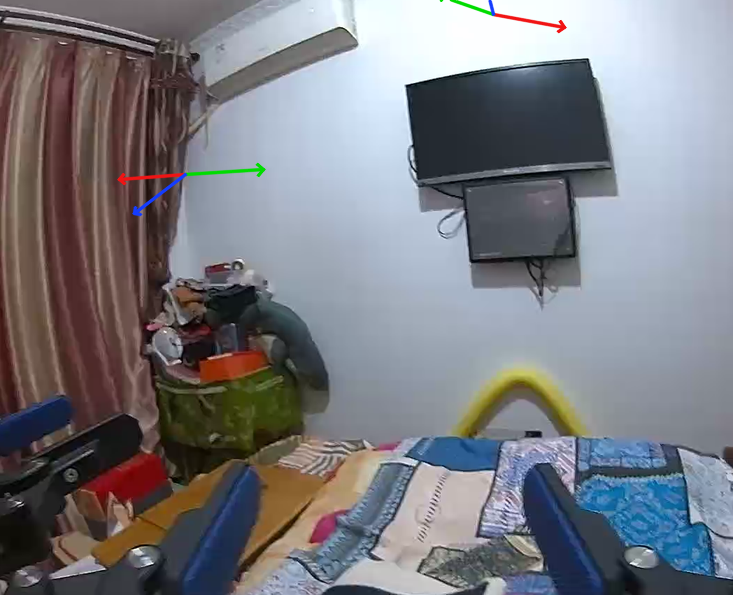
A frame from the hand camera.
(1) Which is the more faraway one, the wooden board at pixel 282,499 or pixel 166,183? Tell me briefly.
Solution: Pixel 166,183, I'd say.
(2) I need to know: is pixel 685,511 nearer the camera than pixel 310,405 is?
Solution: yes
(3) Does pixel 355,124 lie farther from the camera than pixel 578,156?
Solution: yes
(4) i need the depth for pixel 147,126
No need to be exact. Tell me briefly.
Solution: 198cm.
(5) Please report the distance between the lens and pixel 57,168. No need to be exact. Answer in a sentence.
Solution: It's about 147cm away.
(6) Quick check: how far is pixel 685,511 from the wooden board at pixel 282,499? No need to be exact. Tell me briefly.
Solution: Best guess: 82cm.
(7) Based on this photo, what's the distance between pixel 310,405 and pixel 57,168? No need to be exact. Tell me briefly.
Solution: approx 165cm
